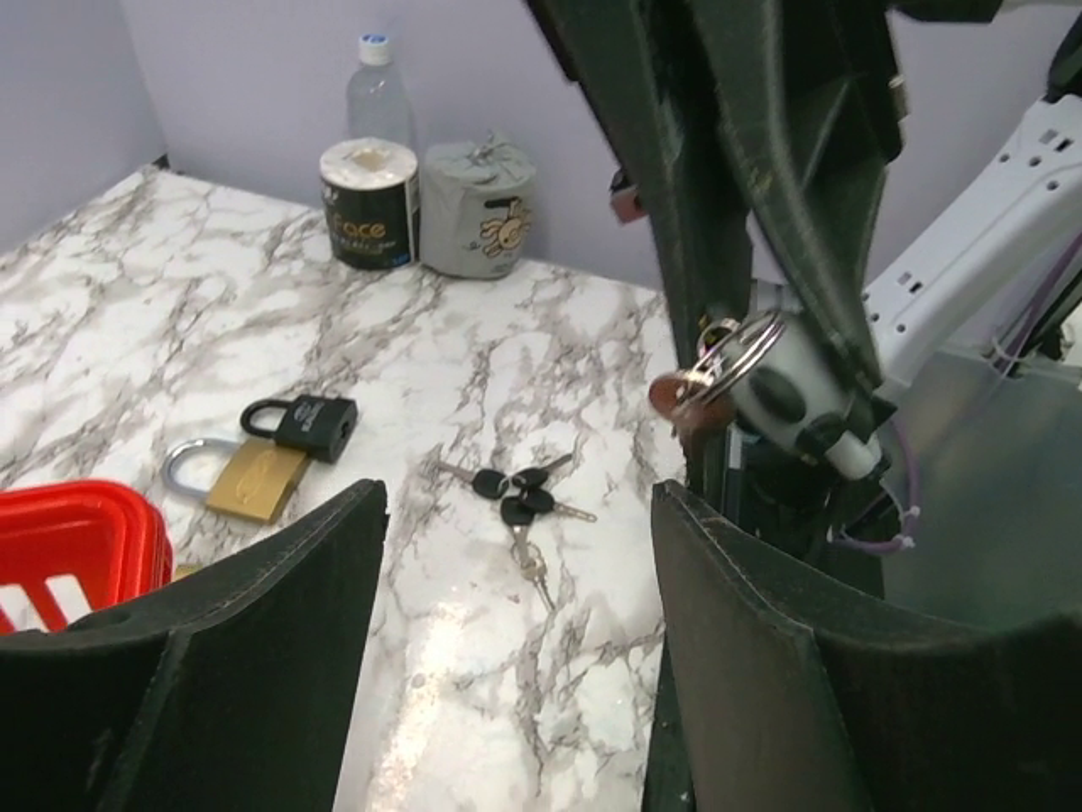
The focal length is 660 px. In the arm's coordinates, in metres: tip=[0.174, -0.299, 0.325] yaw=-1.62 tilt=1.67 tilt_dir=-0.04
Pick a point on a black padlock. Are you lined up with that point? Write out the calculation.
Black padlock: pixel (316, 427)
Spot straight below the gripper: below the picture
Offset right in the picture ≈ -0.150 m
Offset up in the picture ≈ 0.274 m
Picture right, in the arm's axes = (cos(yaw), sin(yaw)) = (cos(-1.62), sin(-1.62)) = (-0.049, -0.999)
Picture up, in the arm's axes = (-sin(yaw), cos(yaw)) = (0.999, -0.049)
Move = offset right × picture right + offset up × picture up = -0.150 × (-0.049, -0.999) + 0.274 × (0.999, -0.049) = (0.281, 0.136) m
Target = tip + move = (0.174, -0.299) + (0.281, 0.136) = (0.455, -0.163) m
Length of the move = √(0.281² + 0.136²) = 0.312 m
Lined up (within 0.02 m)? 0.312 ≥ 0.02, so no
